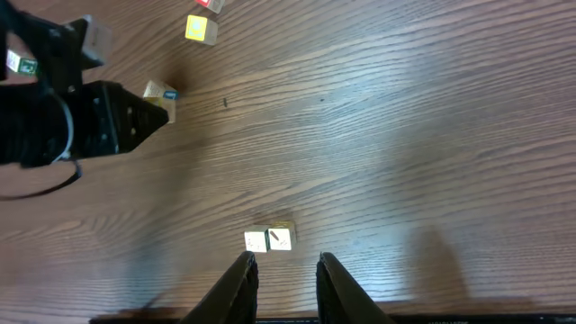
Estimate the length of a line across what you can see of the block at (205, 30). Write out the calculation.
Physical size ≈ 3.9 cm
Edge pixels: (187, 27), (217, 33)
Apparent size = √((217 − 187)² + (33 − 27)²) = 31 px
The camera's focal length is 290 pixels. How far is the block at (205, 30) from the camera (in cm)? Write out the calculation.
Distance = focal length × physical size ÷ apparent size = 290 × 3.9 ÷ 31 = 36.5 cm
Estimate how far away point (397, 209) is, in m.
0.37
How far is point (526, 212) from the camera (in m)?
0.33
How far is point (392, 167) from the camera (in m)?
0.37
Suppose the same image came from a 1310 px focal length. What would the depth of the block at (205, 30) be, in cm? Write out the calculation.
Distance = focal length × physical size ÷ apparent size = 1310 × 3.9 ÷ 31 = 164.8 cm
